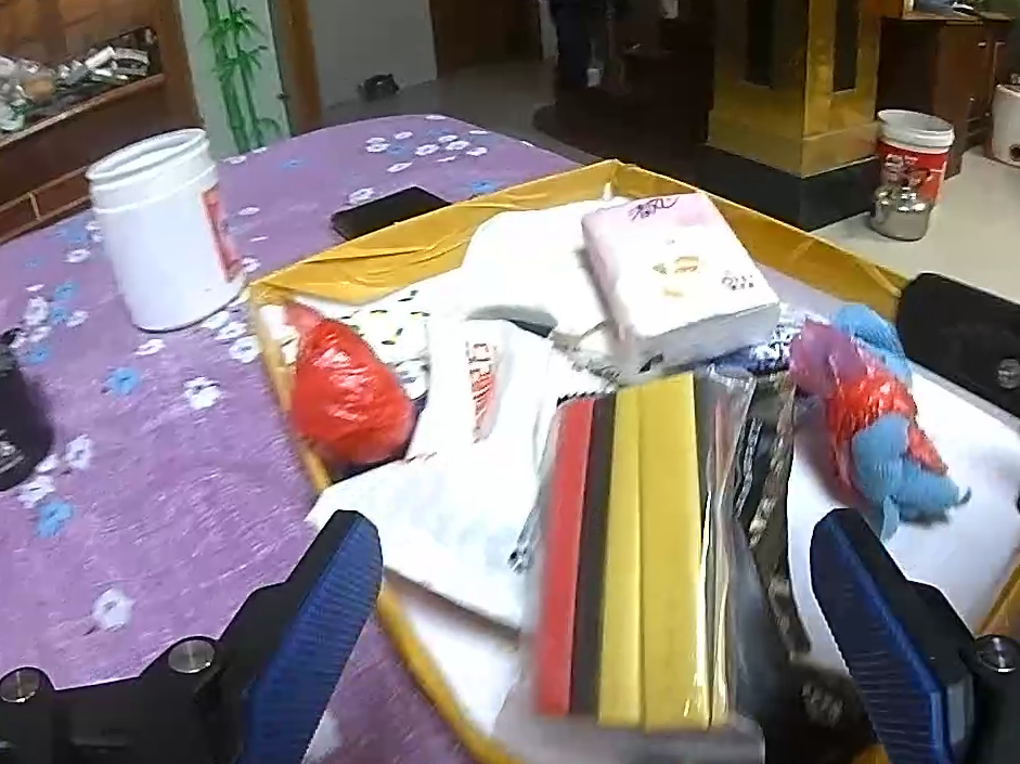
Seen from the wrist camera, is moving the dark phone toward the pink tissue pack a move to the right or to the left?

right

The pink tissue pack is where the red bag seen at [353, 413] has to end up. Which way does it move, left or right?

right

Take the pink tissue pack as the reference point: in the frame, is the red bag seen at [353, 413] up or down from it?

down

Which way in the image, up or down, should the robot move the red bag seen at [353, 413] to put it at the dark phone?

up

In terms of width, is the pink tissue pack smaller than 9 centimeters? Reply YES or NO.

YES

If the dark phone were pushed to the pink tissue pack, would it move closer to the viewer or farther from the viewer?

closer

